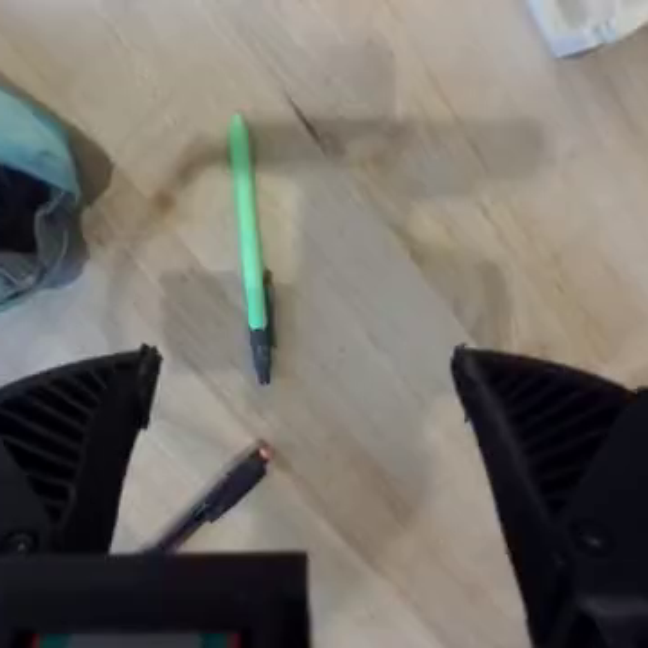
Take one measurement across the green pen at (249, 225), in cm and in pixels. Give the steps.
Real size ~ 14.7 cm
Edge pixels: (238, 114), (266, 382)
Size in pixels = sqrt((266 - 238)**2 + (382 - 114)**2) = 269 px
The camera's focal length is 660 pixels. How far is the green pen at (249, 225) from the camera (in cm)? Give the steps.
Depth = focal length * real size / size in pixels = 660 * 14.7 / 269 = 36.1 cm
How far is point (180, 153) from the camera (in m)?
0.346
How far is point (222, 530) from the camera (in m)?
0.404
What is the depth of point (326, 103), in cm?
34.5
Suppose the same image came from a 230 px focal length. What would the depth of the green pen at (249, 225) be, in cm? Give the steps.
Depth = focal length * real size / size in pixels = 230 * 14.7 / 269 = 12.6 cm
